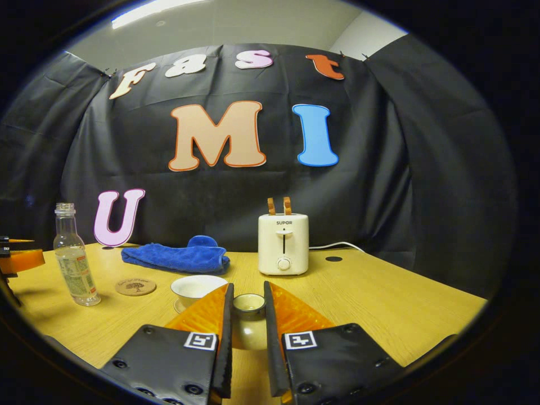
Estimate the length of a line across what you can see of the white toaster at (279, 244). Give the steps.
True span ≈ 12.4 cm
Endpoints: (258, 244), (308, 244)
Apparent span = 308 − 258 = 50 px
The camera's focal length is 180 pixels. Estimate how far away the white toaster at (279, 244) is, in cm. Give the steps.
Depth = focal length × true span / apparent span = 180 × 12.4 / 50 = 44.6 cm
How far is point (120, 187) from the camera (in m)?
0.688
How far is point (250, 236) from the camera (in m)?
0.697
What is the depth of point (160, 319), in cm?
20.0
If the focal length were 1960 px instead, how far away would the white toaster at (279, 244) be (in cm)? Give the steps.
Depth = focal length × true span / apparent span = 1960 × 12.4 / 50 = 486.1 cm
